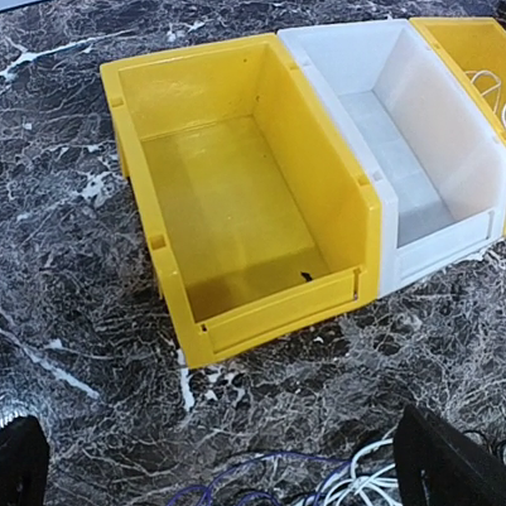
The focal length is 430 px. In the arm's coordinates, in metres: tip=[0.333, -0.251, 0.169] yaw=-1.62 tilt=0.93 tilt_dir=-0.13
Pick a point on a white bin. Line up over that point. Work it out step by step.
White bin: at (438, 164)
Where the gripper would land: (194, 437)
Gap right in the picture ≈ 0.187 m
Gap up in the picture ≈ 0.184 m
Picture right, in the arm's axes = (cos(yaw), sin(yaw)) = (cos(-1.62), sin(-1.62)) = (-0.049, -0.999)
Picture up, in the arm's axes = (-sin(yaw), cos(yaw)) = (0.999, -0.049)
Move = gap right × picture right + gap up × picture up = 0.187 × (-0.049, -0.999) + 0.184 × (0.999, -0.049) = (0.175, -0.196) m
Goal = tip + move = (0.333, -0.251) + (0.175, -0.196) = (0.508, -0.447) m
Distance to move = √(0.175² + (-0.196)²) = 0.263 m
Lined up before the move (within 0.02 m)? 0.263 ≥ 0.02, so no
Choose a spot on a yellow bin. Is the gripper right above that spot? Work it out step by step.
Yellow bin: at (258, 205)
Where the gripper would land: (194, 437)
Gap right in the picture ≈ 0.042 m
Gap up in the picture ≈ 0.152 m
Picture right, in the arm's axes = (cos(yaw), sin(yaw)) = (cos(-1.62), sin(-1.62)) = (-0.049, -0.999)
Picture up, in the arm's axes = (-sin(yaw), cos(yaw)) = (0.999, -0.049)
Move = gap right × picture right + gap up × picture up = 0.042 × (-0.049, -0.999) + 0.152 × (0.999, -0.049) = (0.150, -0.049) m
Goal = tip + move = (0.333, -0.251) + (0.150, -0.049) = (0.483, -0.300) m
Distance to move = √(0.150² + (-0.049)²) = 0.158 m
Lined up (within 0.02 m)? 0.158 ≥ 0.02, so no
